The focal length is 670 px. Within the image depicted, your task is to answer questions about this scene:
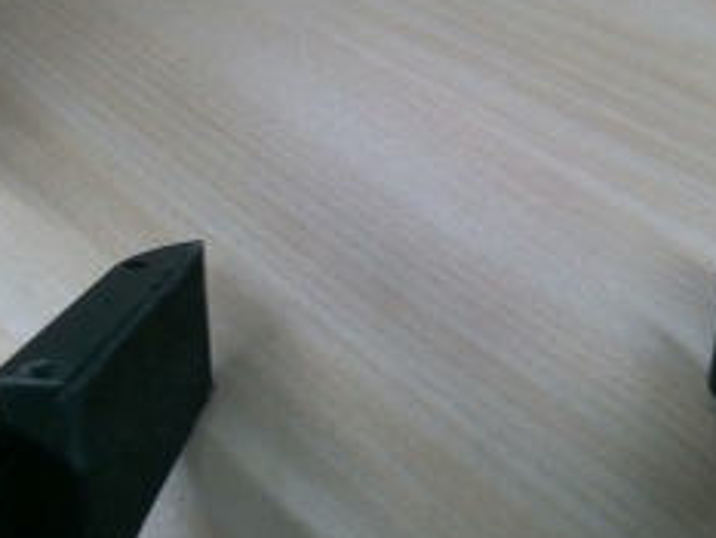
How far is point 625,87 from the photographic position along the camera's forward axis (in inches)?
4.96

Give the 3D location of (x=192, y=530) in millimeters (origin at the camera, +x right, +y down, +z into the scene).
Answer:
(-23, 36, 96)

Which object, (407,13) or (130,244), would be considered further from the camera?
(407,13)

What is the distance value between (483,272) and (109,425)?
6.4cm

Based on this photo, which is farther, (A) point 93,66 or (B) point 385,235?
(A) point 93,66

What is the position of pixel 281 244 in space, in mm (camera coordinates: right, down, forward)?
(-13, -4, 115)

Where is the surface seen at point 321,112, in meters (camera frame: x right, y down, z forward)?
(-0.007, -0.030, 0.127)

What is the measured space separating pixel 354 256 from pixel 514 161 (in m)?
0.035

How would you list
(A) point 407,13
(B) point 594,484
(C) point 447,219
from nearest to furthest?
(B) point 594,484 < (C) point 447,219 < (A) point 407,13

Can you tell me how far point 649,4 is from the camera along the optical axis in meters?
0.135

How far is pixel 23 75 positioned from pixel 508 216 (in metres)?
0.100

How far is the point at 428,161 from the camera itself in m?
0.121

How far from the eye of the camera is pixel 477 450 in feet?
0.321

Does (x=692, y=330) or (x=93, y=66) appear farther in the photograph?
(x=93, y=66)

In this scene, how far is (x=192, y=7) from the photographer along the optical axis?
0.141 meters

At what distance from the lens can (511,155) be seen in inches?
4.74

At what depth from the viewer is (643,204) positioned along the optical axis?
114mm

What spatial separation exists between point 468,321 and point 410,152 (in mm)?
34

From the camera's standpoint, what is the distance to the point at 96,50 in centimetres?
13.7

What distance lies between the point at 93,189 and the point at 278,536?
68mm

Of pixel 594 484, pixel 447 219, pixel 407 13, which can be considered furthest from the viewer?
pixel 407 13

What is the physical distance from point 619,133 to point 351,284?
0.190 feet

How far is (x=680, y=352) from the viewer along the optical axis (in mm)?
102
